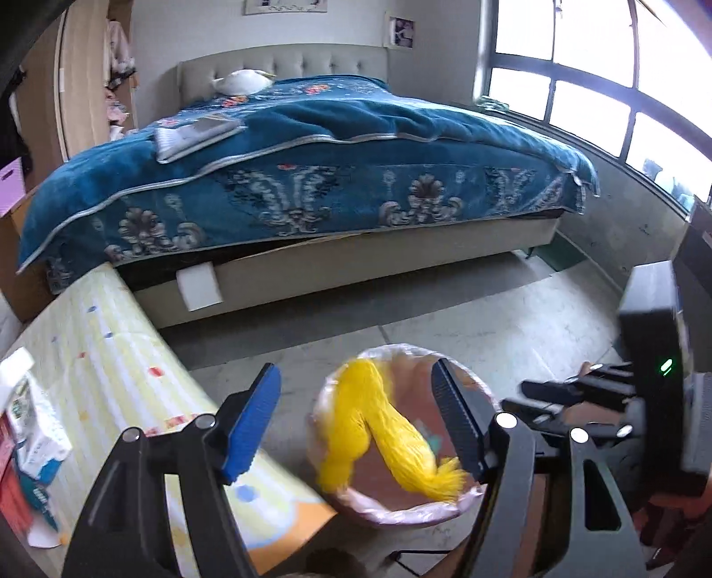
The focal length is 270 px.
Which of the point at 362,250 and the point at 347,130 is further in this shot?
the point at 362,250

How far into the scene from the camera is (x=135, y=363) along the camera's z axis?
20.6cm

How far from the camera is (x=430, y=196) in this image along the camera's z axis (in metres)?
0.565

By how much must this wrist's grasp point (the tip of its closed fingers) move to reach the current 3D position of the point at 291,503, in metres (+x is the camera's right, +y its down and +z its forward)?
(-0.046, 0.112, 0.023)

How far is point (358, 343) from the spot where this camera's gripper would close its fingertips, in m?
0.621

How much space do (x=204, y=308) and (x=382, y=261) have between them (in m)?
0.453

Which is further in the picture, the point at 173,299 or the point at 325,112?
the point at 173,299

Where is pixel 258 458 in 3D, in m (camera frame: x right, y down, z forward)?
(-0.082, 0.134, 0.193)

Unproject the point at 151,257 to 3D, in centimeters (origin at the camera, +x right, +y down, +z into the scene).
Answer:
(-40.2, -8.4, 42.8)

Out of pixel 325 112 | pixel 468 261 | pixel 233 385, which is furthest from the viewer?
pixel 468 261

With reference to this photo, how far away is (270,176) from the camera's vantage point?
0.422 metres

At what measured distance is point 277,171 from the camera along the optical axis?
420 mm

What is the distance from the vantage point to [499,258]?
1097mm

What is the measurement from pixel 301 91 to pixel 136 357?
1901mm

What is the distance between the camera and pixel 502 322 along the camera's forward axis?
0.822m

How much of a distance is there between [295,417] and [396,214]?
51.0 cm

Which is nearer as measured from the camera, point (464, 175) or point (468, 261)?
point (464, 175)

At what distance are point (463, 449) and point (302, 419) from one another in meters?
0.573

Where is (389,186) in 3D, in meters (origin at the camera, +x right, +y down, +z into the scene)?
(0.068, -0.229, 0.517)

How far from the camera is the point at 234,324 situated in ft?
2.512

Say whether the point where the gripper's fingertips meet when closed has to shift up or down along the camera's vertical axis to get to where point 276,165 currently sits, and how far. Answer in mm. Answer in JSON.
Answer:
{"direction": "up", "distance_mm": 263}

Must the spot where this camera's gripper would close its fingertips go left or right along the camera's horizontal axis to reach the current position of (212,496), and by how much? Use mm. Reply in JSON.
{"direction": "left", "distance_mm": 34}

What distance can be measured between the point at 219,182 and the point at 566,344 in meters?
1.106

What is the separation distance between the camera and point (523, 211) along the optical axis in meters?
0.718

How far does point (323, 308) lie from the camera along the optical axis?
0.830 m

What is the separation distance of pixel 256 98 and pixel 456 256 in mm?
1628

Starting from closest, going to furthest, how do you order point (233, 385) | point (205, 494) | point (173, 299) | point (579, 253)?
point (205, 494) → point (173, 299) → point (233, 385) → point (579, 253)
